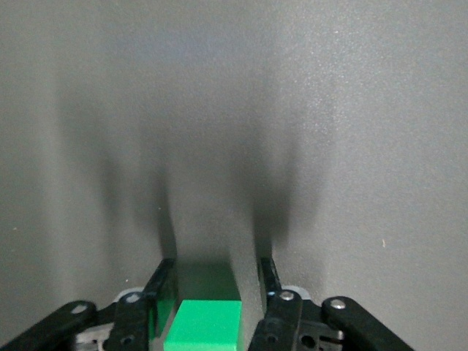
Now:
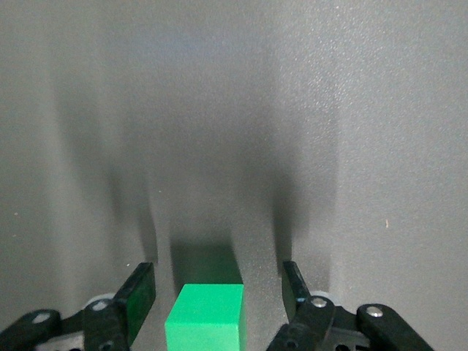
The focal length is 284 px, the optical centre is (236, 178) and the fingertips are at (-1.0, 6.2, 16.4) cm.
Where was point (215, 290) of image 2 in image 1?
[214, 306]
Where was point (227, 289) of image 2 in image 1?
[226, 306]
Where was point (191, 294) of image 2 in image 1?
[190, 310]
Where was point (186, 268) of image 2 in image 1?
[184, 285]
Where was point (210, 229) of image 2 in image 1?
[209, 246]
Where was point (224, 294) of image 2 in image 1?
[223, 311]
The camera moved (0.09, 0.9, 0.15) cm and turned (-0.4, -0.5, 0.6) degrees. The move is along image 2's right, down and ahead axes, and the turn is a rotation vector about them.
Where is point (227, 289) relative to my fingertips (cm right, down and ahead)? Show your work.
In image 1: (226, 306)
Lens distortion: small
Corrected for the turn = (226, 306) rotated by (0.4, 0.5, -0.6) degrees = (230, 304)
Disparity in y = 304 - 289 = 15 px
Pixels from centre = 304 - 178 = 126 px
Depth = (focal length * move down - pixels from centre * move ahead) / disparity = (284 * 0.9 - 126 * 0.15) / 15 = (255.6 - 18.9) / 15 = 236.7 / 15 = 15.8 cm
Right of the camera = (x - centre x) * depth / focal length = (227 - 236) * 15.8 / 284 = -0.5 cm
Down from the camera = (y - centre y) * depth / focal length = (289 - 178) * 15.8 / 284 = 6.2 cm
Offset = (right, down, depth) - fingertips = (-0.5, 6.2, 15.8) - (-1.0, 6.2, 16.4) = (0.5, 0.0, -0.6) cm
Between the fingers? yes
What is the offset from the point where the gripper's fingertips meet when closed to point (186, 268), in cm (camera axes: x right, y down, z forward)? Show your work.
In image 1: (184, 285)
Lens distortion: small
Corrected for the turn = (184, 285) rotated by (0.4, 0.5, -0.6) degrees = (188, 283)
Disparity in y = 283 - 268 = 15 px
Pixels from centre = 283 - 178 = 105 px
Depth = (focal length * move down - pixels from centre * move ahead) / disparity = (284 * 0.9 - 105 * 0.15) / 15 = (255.6 - 15.75) / 15 = 239.85 / 15 = 16.0 cm
Right of the camera = (x - centre x) * depth / focal length = (186 - 236) * 16.0 / 284 = -2.8 cm
Down from the camera = (y - centre y) * depth / focal length = (268 - 178) * 16.0 / 284 = 5.1 cm
Offset = (right, down, depth) - fingertips = (-2.8, 5.1, 16.0) - (-1.0, 6.2, 16.4) = (-1.8, -1.1, -0.4) cm
Between the fingers? maybe
